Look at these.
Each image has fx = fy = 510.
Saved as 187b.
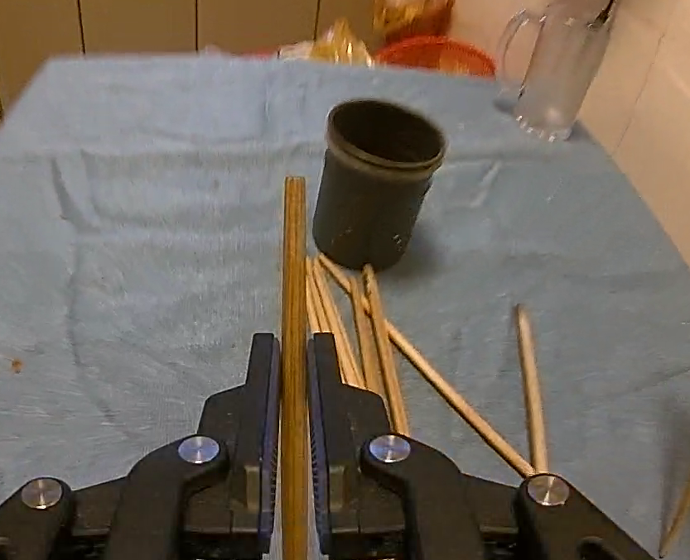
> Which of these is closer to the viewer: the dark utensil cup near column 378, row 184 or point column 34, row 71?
I'd say the dark utensil cup near column 378, row 184.
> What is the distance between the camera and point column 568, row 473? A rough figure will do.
29 cm, roughly.
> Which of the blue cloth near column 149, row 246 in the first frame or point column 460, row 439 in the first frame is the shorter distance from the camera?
Point column 460, row 439 in the first frame is nearer the lens.
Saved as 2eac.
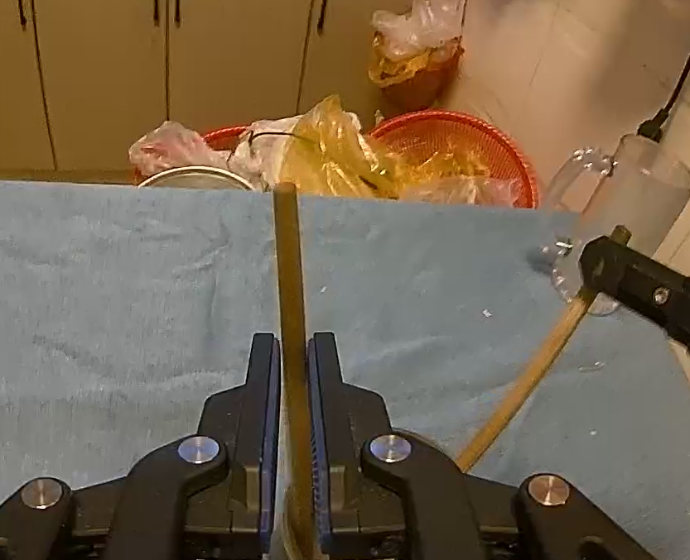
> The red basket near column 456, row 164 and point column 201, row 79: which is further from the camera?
Point column 201, row 79 is farther.
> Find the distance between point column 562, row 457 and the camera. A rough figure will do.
Approximately 33 cm.
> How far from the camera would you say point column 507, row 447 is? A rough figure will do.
Point column 507, row 447 sits about 33 cm away.
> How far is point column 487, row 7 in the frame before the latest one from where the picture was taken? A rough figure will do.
It's roughly 104 cm from the lens.
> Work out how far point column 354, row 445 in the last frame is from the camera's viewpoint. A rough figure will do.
Roughly 9 cm.
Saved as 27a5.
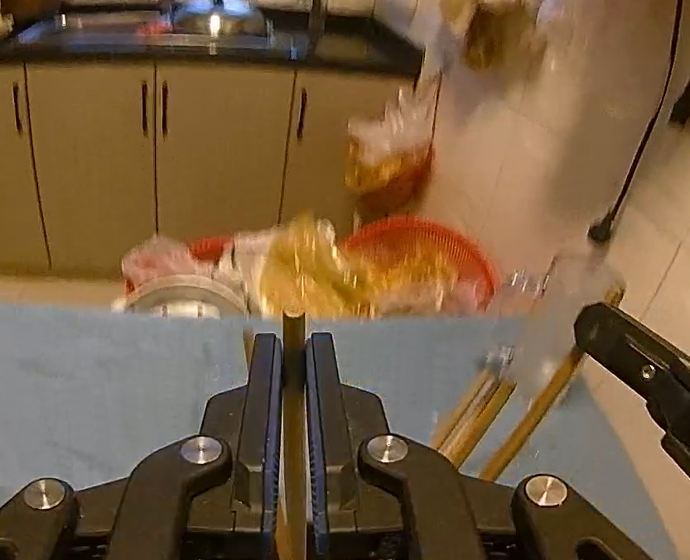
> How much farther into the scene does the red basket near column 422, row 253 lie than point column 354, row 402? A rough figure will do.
Depth difference is 84 cm.
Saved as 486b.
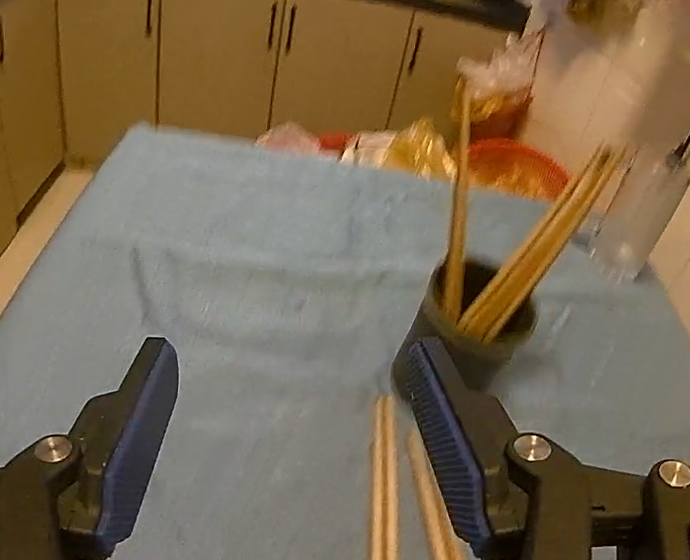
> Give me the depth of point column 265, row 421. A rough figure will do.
It's 35 cm away.
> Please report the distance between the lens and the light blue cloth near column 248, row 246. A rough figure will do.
I'd say 47 cm.
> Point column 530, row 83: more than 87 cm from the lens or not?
yes
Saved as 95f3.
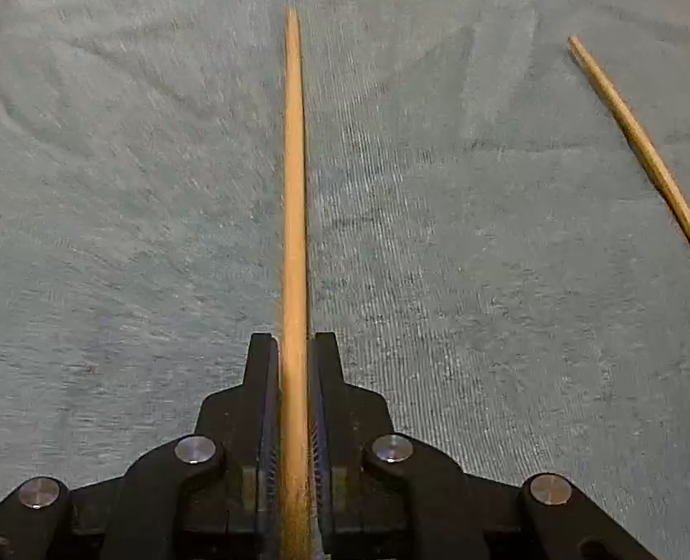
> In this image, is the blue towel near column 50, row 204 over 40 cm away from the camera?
no
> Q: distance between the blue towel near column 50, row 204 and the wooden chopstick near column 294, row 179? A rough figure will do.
Just about 9 cm.
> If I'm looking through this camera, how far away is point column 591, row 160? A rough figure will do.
Maybe 21 cm.
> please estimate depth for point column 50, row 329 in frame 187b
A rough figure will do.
I'd say 29 cm.
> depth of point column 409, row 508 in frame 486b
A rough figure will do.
Roughly 32 cm.
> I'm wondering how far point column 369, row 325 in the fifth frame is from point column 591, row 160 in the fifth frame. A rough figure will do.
I get 13 cm.
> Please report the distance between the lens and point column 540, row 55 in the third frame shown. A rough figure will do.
Its depth is about 78 cm.
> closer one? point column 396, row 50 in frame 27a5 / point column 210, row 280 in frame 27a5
Point column 210, row 280 in frame 27a5 is the nearer one.
